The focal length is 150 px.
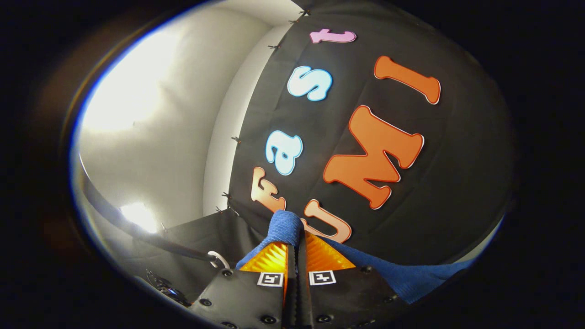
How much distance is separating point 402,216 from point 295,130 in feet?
2.324

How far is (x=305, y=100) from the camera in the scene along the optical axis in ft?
2.163

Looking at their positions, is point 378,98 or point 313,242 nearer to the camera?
point 313,242

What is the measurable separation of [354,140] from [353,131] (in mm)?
40

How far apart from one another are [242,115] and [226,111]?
0.973 ft

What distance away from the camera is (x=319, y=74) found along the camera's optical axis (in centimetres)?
56.7

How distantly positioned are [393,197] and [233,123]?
1243mm

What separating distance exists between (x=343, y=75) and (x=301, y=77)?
0.749 ft

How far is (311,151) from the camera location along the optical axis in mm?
687

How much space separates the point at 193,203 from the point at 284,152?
1338mm

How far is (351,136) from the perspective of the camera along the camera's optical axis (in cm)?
57.2

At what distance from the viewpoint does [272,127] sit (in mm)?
809

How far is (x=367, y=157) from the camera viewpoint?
549mm

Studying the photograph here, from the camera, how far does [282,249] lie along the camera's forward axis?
0.336 ft

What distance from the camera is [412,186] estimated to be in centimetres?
45.5

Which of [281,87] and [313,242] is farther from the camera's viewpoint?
[281,87]

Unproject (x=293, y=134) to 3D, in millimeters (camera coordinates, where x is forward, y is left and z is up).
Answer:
(736, 4, 197)

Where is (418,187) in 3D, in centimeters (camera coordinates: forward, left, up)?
(43.8, -51.9, -8.9)

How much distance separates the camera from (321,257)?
0.089 m

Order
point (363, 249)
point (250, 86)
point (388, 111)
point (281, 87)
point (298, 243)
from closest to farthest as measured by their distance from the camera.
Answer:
1. point (298, 243)
2. point (388, 111)
3. point (363, 249)
4. point (281, 87)
5. point (250, 86)

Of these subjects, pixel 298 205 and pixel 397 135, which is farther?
pixel 298 205

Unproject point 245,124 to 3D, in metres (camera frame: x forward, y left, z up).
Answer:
(0.985, 0.357, 0.358)

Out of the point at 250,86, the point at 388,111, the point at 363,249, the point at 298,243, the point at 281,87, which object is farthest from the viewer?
the point at 250,86
